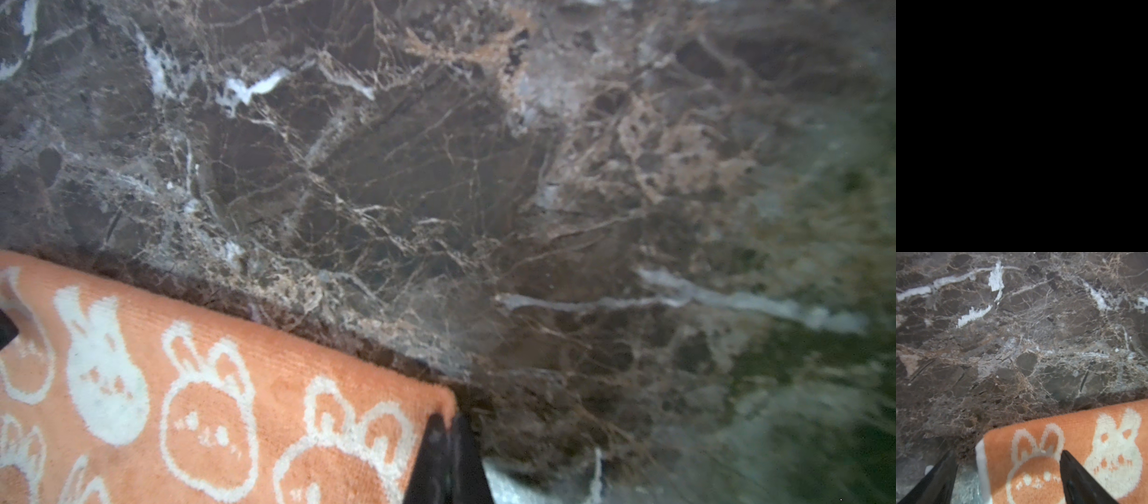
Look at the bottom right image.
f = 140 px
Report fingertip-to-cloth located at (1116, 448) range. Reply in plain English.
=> Distance is 8.1 cm.
